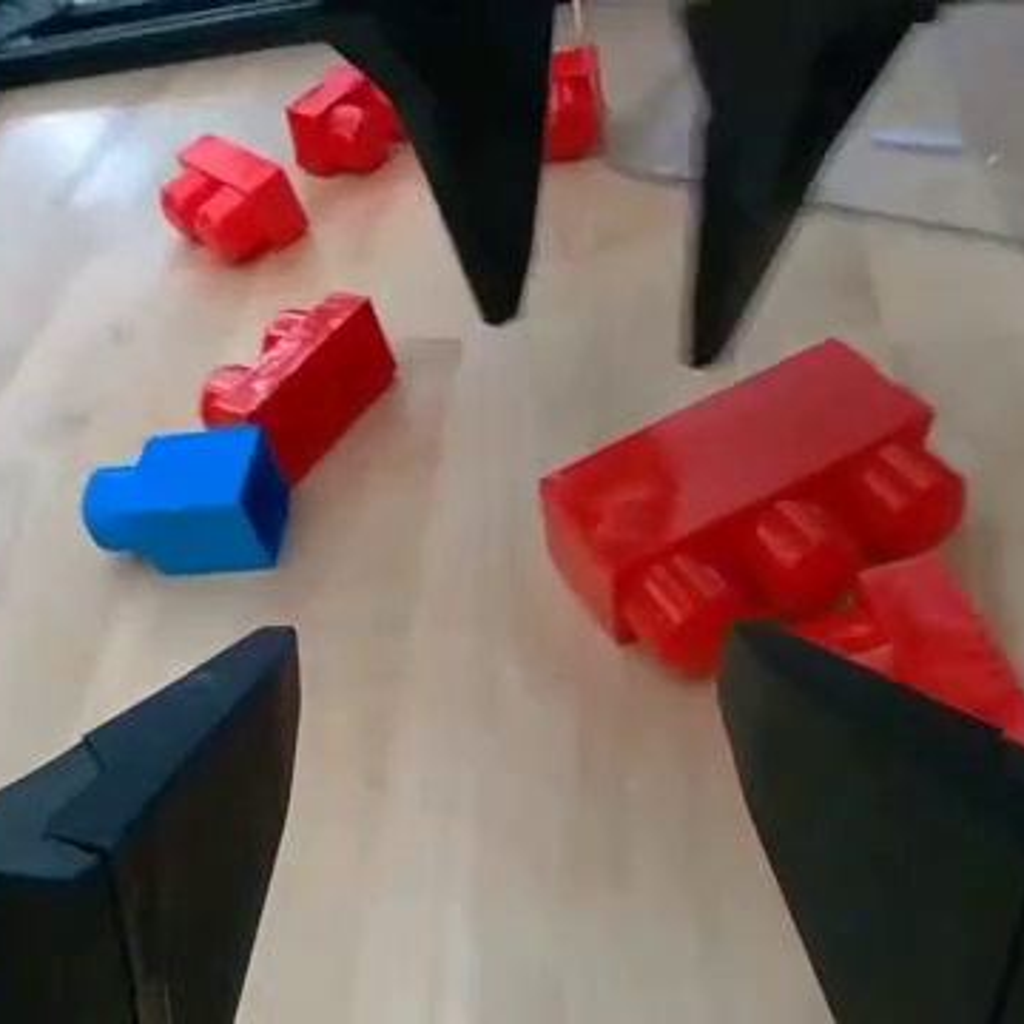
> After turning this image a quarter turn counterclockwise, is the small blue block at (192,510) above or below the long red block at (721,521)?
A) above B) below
B
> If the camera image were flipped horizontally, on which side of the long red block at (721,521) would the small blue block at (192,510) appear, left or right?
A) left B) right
B
